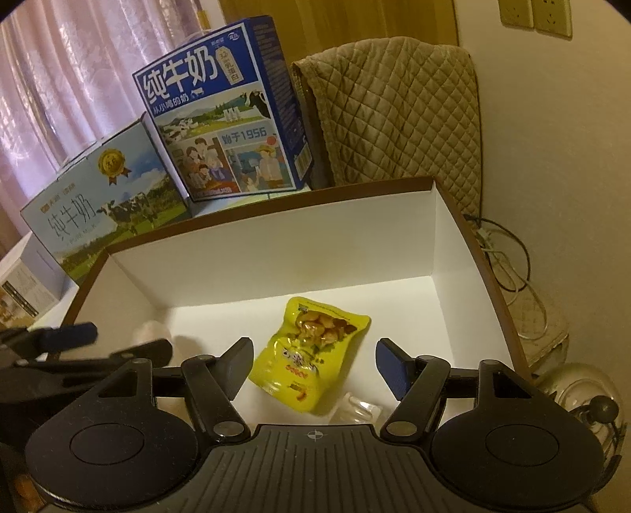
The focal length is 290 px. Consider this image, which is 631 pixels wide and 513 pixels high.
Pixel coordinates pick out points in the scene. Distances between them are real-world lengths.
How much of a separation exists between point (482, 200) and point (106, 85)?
60.93 inches

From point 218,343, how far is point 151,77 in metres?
0.41

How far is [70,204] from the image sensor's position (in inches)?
13.76

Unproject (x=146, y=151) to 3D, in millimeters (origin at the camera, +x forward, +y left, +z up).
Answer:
(373, 259, 188)

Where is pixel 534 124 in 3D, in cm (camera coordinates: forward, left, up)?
(42.3, -45.0, 30.5)

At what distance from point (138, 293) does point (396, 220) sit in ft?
1.00

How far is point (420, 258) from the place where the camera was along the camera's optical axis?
0.892ft

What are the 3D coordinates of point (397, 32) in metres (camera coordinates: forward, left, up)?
(0.442, -0.170, 0.497)

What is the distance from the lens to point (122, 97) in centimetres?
95.2

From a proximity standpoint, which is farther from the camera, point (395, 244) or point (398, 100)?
point (398, 100)

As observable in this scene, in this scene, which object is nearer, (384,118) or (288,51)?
(288,51)

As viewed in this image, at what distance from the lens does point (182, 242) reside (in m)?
0.26

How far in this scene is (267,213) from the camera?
23.9 centimetres

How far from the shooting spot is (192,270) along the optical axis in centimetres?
29.1

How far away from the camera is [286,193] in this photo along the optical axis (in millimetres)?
462

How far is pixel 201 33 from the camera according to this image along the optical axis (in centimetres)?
85.1

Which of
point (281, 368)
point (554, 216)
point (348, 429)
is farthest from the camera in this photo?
point (554, 216)

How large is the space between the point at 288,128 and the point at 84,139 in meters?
1.26

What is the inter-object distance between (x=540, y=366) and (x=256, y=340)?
610mm

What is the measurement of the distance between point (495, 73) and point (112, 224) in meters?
0.82

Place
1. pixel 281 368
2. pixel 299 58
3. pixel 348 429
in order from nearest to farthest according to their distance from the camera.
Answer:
pixel 348 429, pixel 281 368, pixel 299 58

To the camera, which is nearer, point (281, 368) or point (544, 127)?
point (281, 368)

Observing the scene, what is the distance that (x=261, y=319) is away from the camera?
30.5 cm
